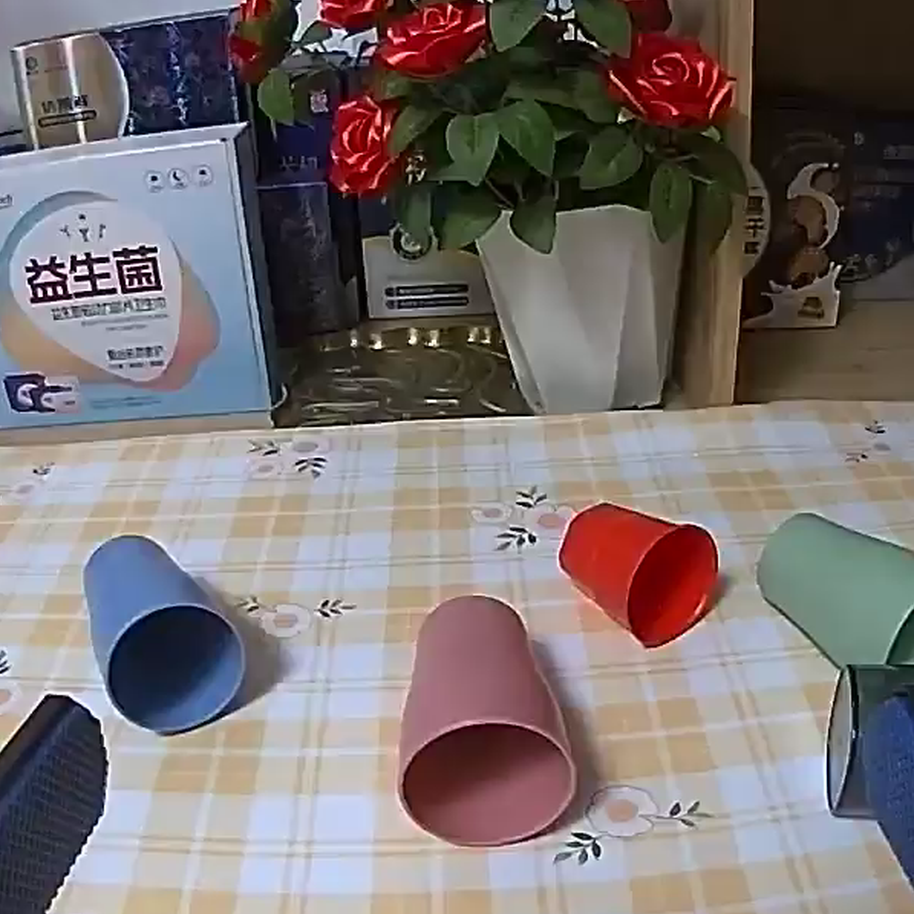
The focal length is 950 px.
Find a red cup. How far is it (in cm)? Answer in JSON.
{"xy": [642, 559], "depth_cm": 45.4}
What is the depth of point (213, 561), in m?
0.560
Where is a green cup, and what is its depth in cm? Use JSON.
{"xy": [864, 600], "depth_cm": 41.7}
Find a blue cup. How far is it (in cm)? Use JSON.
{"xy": [175, 656], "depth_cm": 45.9}
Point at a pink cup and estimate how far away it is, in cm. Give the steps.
Position in the image: (489, 773)
Edges: (403, 721), (562, 721)
Apparent size = 562 − 403 = 159 px
Physical size ≈ 6.2 cm
Distance from the camera = focal length × physical size / apparent size = 950 × 6.2 / 159 = 37.0 cm
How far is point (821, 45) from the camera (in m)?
0.897
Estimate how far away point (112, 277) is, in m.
0.724
